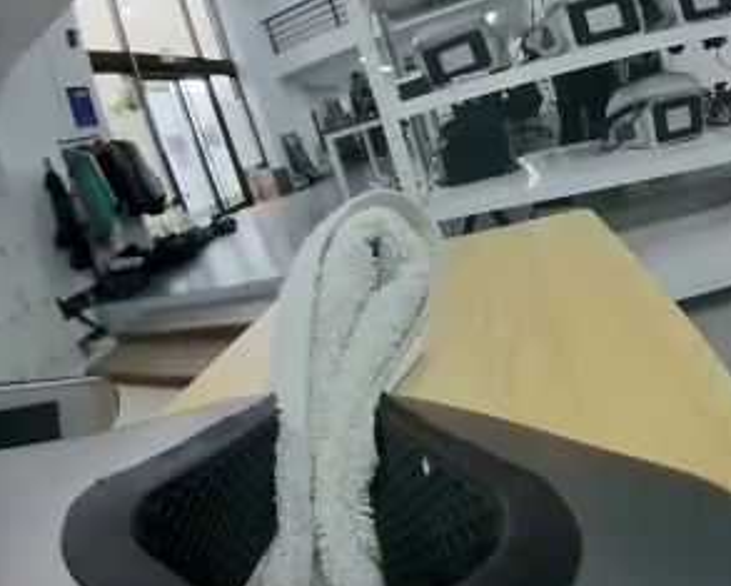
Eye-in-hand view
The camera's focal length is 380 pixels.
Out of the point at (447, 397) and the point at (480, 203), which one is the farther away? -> the point at (480, 203)
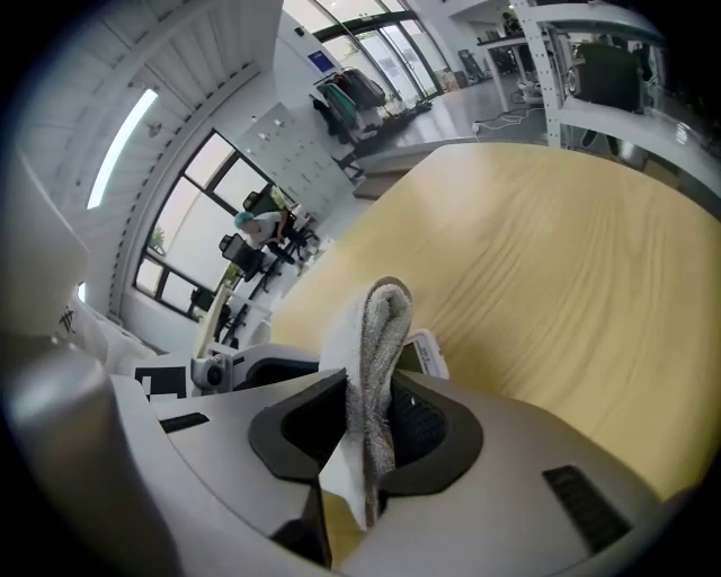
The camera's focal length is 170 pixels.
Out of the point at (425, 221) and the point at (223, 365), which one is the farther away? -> the point at (425, 221)
